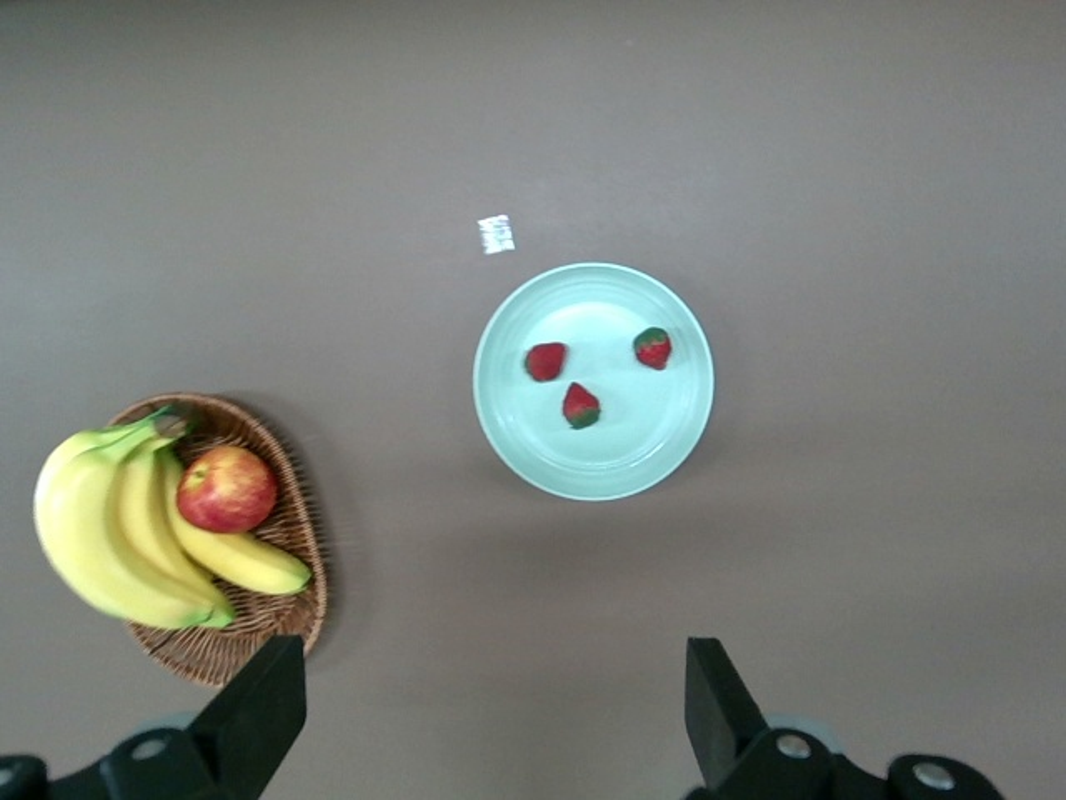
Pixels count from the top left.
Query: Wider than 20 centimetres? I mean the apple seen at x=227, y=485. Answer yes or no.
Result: no
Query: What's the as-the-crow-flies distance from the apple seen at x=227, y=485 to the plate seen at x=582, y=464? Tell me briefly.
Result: It's about 29.9 centimetres.
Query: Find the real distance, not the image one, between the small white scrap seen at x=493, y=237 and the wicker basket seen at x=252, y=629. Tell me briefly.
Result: Looks like 43.4 centimetres.
